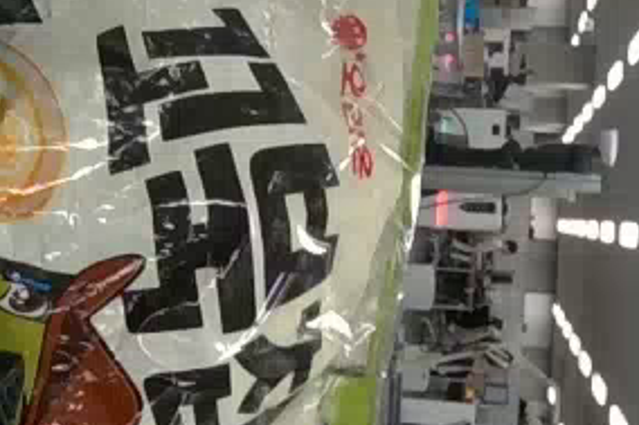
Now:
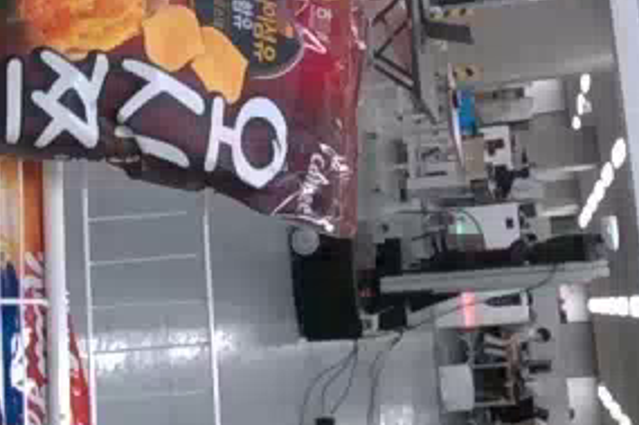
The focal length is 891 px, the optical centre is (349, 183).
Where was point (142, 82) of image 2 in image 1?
out of view
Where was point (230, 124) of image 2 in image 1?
out of view
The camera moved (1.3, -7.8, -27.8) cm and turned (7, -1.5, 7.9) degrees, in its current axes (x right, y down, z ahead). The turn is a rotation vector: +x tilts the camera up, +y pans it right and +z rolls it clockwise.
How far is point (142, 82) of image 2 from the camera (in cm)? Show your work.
Same point in image 1: out of view, so can't triangulate
Depth by eye ≈ 44.7 cm
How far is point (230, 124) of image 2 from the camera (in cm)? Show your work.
Same point in image 1: out of view, so can't triangulate
Depth by eye ≈ 46.8 cm
